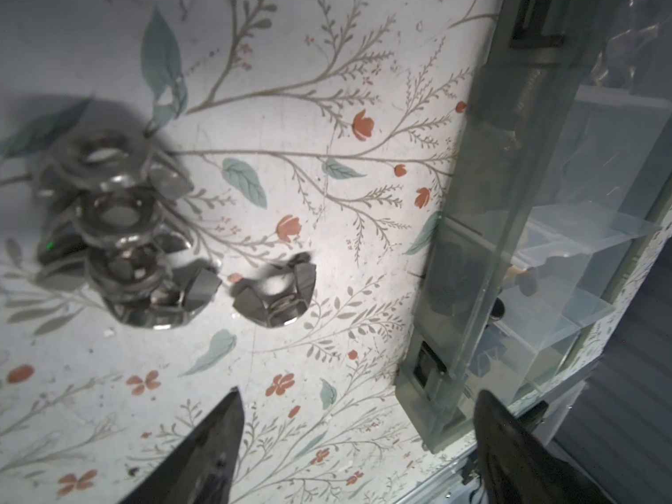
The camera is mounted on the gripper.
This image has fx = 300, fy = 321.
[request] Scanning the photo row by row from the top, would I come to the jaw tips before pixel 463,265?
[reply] No.
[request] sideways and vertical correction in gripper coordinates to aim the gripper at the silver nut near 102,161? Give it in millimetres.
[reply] To line the gripper up with the silver nut near 102,161 in its own frame, it should move 69 mm to the left and 69 mm up.
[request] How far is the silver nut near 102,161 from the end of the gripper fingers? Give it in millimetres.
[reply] Measured from the fingertips, the silver nut near 102,161 is 100 mm away.
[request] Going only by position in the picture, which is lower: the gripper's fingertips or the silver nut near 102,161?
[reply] In the picture, the gripper's fingertips appear lower than the silver nut near 102,161.
